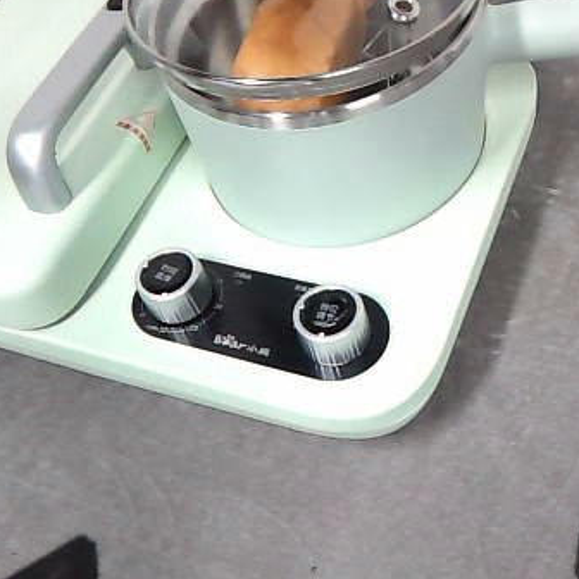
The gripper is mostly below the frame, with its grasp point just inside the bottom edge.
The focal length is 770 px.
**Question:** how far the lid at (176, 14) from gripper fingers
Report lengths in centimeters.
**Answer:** 32 cm

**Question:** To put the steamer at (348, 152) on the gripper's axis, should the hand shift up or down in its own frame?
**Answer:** up

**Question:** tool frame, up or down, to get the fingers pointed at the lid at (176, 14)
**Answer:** up

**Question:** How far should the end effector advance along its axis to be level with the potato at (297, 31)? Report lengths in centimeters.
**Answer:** 28 cm

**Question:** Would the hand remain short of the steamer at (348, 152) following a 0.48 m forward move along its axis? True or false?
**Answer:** false

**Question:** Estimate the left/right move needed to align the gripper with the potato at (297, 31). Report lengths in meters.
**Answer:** left: 0.02 m

